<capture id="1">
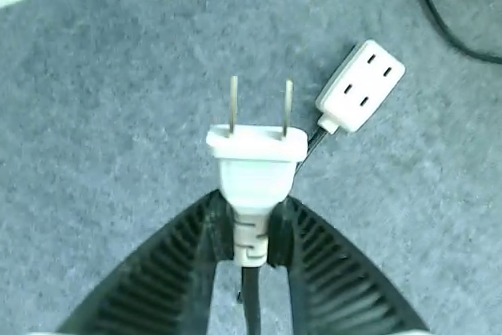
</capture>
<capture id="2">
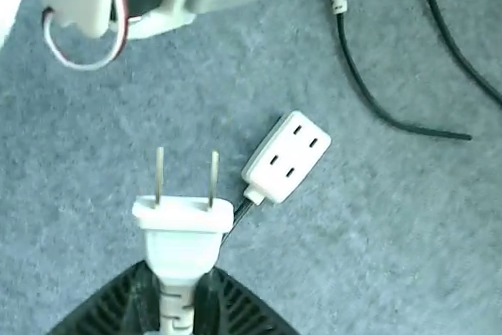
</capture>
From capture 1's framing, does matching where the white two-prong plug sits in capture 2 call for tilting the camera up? yes
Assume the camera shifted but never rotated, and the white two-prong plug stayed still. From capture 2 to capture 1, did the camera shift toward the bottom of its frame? yes
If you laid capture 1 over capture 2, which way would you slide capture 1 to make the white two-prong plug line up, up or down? down
